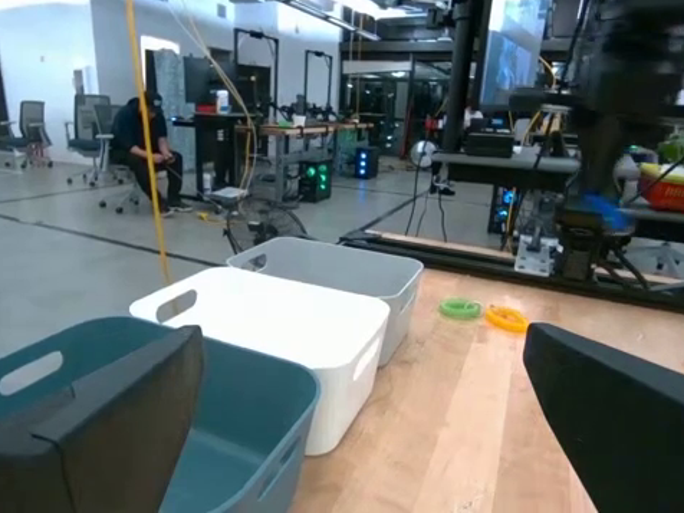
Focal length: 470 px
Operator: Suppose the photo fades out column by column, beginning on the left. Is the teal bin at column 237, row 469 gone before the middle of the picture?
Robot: Yes.
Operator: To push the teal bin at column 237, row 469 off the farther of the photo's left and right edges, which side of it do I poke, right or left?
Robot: Left.
